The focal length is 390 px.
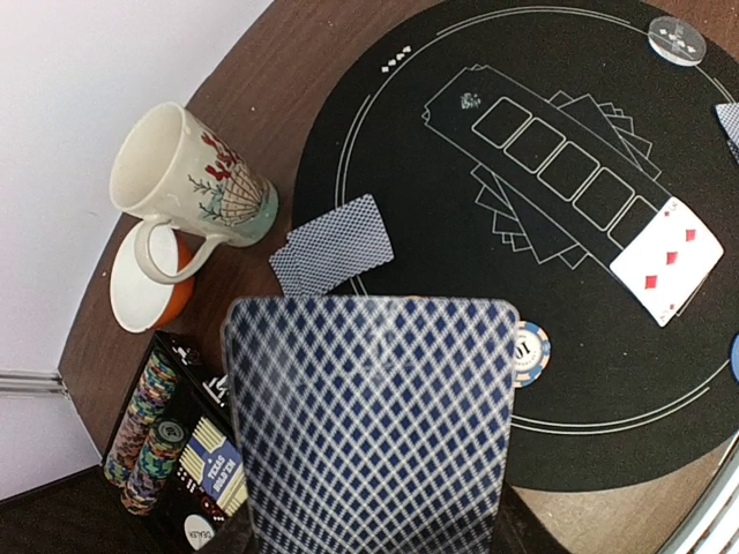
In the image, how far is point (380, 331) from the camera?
67 millimetres

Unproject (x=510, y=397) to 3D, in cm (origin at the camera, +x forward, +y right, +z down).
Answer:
(6.8, 2.4, 2.0)

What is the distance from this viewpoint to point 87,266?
1.517 feet

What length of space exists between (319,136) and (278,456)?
1.131ft

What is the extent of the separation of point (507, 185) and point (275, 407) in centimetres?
27.1

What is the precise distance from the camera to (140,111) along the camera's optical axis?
0.414m

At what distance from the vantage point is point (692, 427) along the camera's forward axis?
0.679 ft

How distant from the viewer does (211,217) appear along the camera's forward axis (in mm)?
288

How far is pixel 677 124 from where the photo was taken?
24.4 cm

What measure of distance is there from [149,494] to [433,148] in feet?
1.440

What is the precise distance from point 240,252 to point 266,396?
32.7cm

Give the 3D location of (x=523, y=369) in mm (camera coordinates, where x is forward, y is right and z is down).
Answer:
(247, 97, 55)

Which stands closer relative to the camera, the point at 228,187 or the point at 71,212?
the point at 228,187

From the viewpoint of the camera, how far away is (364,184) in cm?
33.0

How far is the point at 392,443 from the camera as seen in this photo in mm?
67

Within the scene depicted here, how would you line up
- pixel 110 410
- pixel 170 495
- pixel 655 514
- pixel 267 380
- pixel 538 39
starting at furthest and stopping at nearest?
1. pixel 110 410
2. pixel 170 495
3. pixel 538 39
4. pixel 655 514
5. pixel 267 380

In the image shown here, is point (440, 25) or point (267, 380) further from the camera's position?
point (440, 25)

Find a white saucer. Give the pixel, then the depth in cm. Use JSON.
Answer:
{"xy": [136, 286], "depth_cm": 36.5}
